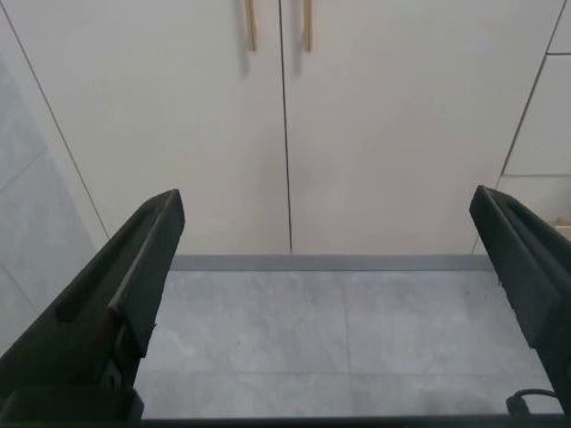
<question>What's the range from the camera to the grey floor seen at (314, 333)?</question>
<answer>about 35.2 in</answer>
<question>Tell me the distance from the viewpoint to the spot at (332, 356).</question>
<answer>about 33.4 in</answer>
<question>Let me know the depth of the spot at (394, 335).</question>
<answer>about 34.5 in</answer>
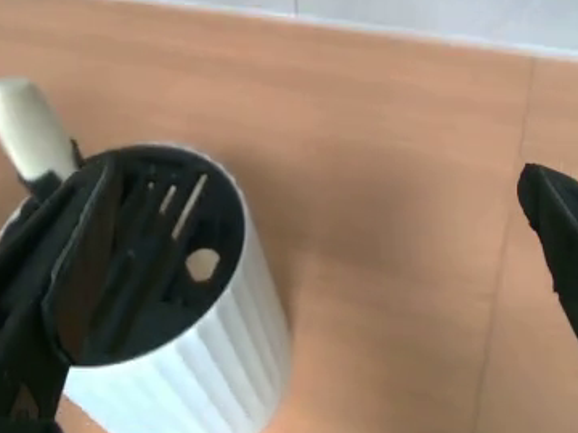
<question>What's the range from the camera to the spot at (159, 207)?</question>
<answer>about 12.9 in</answer>
<question>Tell me the distance from the viewpoint to the holder seen at (167, 311).</question>
<answer>about 11.0 in</answer>
<question>Let me know the depth of the spot at (490, 278).</question>
<answer>about 19.9 in</answer>
